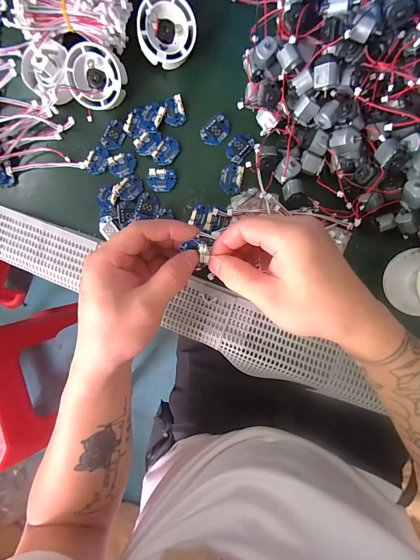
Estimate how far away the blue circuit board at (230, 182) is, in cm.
30.9
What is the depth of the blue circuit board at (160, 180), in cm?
31.9
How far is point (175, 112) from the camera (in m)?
0.31
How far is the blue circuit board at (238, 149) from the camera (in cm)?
30.5
